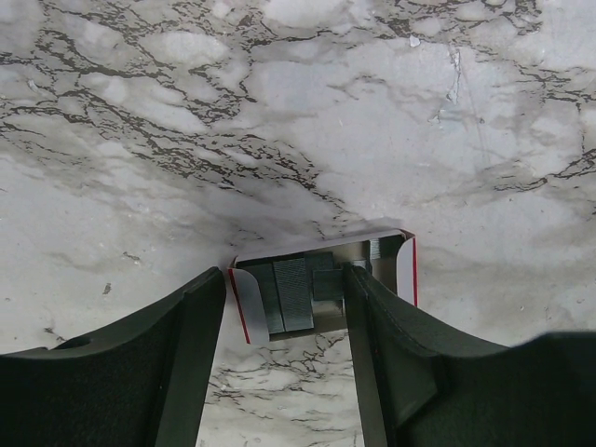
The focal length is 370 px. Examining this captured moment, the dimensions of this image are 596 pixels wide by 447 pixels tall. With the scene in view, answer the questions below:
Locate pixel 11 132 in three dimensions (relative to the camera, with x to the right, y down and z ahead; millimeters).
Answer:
(-100, -33, 125)

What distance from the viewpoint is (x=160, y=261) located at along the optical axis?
0.15 meters

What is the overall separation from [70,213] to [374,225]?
11.8 cm

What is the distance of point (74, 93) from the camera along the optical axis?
0.12m

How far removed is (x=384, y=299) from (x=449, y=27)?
91mm

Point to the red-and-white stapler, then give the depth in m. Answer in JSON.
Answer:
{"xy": [320, 279], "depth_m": 0.149}

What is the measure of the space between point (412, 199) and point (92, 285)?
0.14 meters

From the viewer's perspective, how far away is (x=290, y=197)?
14.0 centimetres

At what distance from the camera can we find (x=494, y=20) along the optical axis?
0.12m

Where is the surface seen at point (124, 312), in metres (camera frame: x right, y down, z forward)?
(-0.077, 0.036, 0.157)

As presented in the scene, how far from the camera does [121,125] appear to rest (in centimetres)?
12.6

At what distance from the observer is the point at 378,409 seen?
0.09m

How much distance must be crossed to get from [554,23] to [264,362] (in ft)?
0.57

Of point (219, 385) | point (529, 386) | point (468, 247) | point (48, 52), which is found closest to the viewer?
point (529, 386)

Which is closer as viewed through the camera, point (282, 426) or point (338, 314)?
point (338, 314)

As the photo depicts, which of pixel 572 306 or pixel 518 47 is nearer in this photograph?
pixel 518 47

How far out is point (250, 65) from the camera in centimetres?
12.1

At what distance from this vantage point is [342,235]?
0.485 ft
